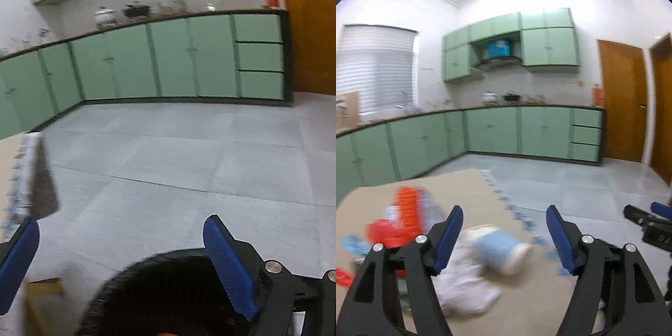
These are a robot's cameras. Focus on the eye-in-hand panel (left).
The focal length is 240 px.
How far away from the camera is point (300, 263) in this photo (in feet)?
2.217

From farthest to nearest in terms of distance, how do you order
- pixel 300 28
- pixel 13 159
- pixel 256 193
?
pixel 300 28 → pixel 256 193 → pixel 13 159

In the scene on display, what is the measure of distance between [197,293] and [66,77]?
2.406 meters

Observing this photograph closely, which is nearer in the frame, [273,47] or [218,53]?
[273,47]

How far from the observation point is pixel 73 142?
1.677m

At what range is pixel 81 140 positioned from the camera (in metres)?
1.686

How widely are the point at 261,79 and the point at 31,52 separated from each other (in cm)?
200.7

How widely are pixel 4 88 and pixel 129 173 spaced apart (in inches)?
52.76

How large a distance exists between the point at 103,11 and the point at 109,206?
2083 mm

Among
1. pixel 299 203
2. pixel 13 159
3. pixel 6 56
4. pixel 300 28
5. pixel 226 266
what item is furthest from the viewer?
pixel 300 28

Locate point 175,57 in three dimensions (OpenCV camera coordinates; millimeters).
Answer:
(88, -928, 1903)

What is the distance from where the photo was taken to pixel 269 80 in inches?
67.83

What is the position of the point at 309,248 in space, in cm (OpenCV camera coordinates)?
(51.4, 28.4, 71.8)

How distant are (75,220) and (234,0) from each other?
230.2 cm

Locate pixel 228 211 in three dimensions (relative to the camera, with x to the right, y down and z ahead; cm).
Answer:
(24.4, 17.2, 94.0)

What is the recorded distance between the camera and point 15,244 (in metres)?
0.081

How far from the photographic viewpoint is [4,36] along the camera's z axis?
185.2 cm

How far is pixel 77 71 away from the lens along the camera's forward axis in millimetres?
2318

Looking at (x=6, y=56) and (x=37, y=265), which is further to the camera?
(x=6, y=56)

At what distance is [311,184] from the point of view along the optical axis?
38.94 inches

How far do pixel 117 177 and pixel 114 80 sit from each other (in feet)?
4.541

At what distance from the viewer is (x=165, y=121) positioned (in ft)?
5.890

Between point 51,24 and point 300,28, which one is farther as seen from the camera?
point 51,24
